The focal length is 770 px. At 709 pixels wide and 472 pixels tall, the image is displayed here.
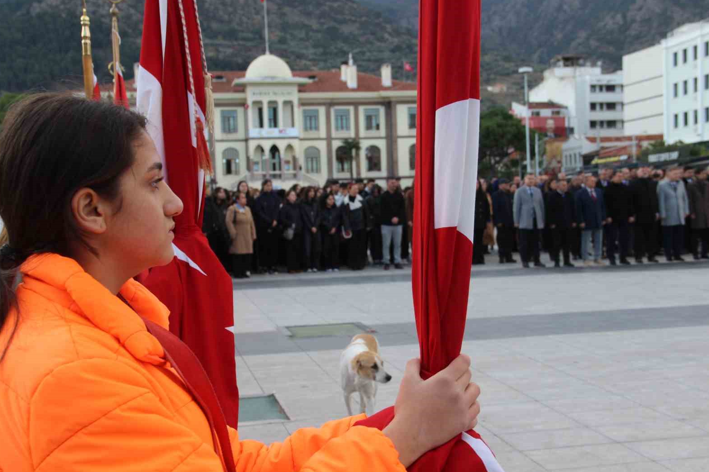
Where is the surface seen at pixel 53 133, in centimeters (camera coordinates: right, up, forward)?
(-52, 18, 133)

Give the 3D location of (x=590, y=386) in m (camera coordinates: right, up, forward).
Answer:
(1.86, -1.18, 6.11)

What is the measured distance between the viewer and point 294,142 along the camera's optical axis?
241 feet

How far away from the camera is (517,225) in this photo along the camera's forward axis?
51.7 ft

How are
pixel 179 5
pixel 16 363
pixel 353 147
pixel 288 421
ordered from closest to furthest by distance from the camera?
pixel 16 363
pixel 179 5
pixel 288 421
pixel 353 147

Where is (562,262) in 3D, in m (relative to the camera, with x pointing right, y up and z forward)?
(4.48, -0.58, 16.68)

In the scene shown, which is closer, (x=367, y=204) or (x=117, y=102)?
(x=117, y=102)

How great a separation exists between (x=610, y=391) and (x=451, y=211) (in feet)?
15.9

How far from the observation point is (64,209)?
4.41 ft

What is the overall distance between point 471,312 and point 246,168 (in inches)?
2558

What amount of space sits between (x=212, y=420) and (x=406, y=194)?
614 inches

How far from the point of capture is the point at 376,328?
29.3ft

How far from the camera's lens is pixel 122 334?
4.19ft

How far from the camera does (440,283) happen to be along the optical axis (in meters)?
1.59

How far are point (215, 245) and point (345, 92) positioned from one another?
2366 inches

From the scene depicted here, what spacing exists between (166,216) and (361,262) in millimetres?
15204

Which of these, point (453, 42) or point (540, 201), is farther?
point (540, 201)

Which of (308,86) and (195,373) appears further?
(308,86)

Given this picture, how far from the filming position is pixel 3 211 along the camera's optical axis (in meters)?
1.39

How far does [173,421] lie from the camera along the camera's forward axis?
48.2 inches

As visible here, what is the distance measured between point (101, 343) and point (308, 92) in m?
74.6

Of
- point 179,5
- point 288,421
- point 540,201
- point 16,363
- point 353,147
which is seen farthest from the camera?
point 353,147

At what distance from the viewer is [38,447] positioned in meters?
1.13
